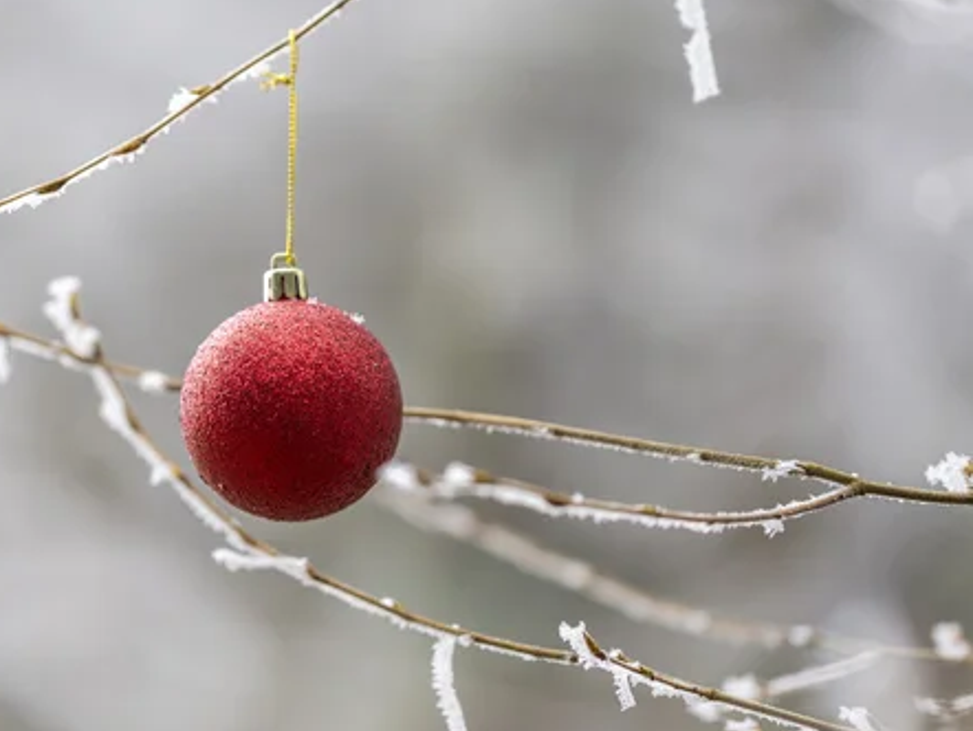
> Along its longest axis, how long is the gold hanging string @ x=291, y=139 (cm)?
about 6.4 cm
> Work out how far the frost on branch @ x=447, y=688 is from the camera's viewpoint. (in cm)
about 44.3 cm
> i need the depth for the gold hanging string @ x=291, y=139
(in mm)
about 398 mm
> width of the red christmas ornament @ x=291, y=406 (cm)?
about 5.6 cm
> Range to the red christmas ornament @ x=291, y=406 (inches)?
about 15.2 in
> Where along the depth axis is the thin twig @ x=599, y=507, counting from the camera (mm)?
about 424 mm
